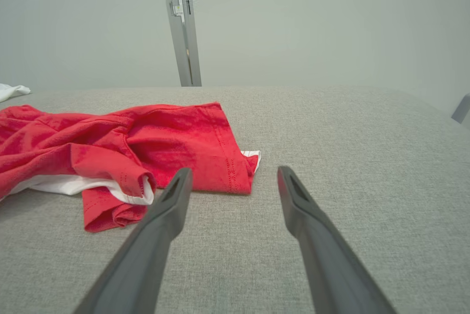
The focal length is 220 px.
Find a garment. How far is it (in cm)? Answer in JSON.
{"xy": [113, 155], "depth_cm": 20.1}
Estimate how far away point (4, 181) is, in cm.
18.6
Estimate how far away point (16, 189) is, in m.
0.213
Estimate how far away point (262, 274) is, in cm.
16.0
